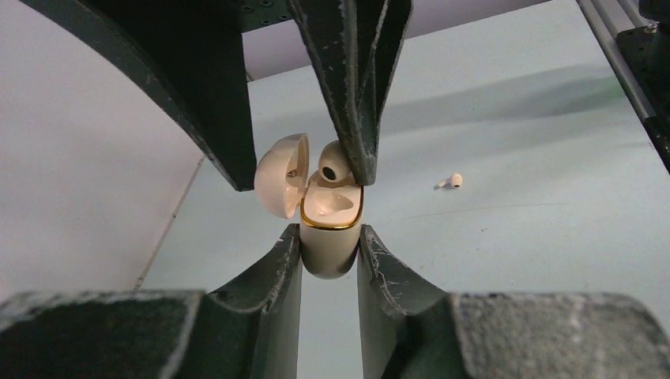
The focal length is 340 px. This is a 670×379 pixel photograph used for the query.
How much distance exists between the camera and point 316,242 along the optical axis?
0.119 m

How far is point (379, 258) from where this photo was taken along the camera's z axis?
10.3cm

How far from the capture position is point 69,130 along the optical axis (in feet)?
1.649

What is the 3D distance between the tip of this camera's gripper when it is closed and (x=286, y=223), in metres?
0.372

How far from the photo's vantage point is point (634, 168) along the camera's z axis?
367 mm

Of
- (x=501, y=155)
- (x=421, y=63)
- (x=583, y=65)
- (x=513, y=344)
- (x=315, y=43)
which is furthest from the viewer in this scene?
(x=421, y=63)

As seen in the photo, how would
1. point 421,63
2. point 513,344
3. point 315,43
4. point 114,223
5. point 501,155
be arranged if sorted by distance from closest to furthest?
point 513,344 → point 315,43 → point 501,155 → point 114,223 → point 421,63

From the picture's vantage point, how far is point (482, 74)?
548 mm

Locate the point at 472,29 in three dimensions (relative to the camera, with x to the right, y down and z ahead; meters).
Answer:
(0.252, -0.300, 0.632)

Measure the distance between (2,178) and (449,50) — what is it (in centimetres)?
70.0

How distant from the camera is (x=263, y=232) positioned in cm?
51.7

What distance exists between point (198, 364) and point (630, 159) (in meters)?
0.483

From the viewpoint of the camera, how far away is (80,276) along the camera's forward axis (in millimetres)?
495

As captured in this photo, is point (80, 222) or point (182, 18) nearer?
point (182, 18)

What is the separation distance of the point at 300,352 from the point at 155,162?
0.455m

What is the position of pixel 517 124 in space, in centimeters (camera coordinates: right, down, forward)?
(24.6, -9.0, 46.3)

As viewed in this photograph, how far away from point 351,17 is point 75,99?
588 mm

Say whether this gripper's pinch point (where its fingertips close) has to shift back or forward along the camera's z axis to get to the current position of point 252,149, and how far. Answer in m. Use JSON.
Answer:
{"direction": "forward", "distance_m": 0.021}

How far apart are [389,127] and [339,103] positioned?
45.2 cm

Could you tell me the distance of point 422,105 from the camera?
1.824ft

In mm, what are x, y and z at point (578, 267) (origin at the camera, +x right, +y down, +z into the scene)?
(236, 76, 330)

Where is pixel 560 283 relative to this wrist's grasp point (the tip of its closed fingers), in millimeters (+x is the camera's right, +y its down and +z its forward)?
(218, 72, 178)

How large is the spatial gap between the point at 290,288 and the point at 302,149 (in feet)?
0.203

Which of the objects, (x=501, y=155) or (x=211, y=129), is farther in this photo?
(x=501, y=155)

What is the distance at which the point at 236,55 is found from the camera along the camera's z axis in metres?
0.162

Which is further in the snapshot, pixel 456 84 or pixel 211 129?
pixel 456 84

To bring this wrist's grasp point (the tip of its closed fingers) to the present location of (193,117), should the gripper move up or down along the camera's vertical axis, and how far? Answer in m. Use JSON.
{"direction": "up", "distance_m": 0.048}
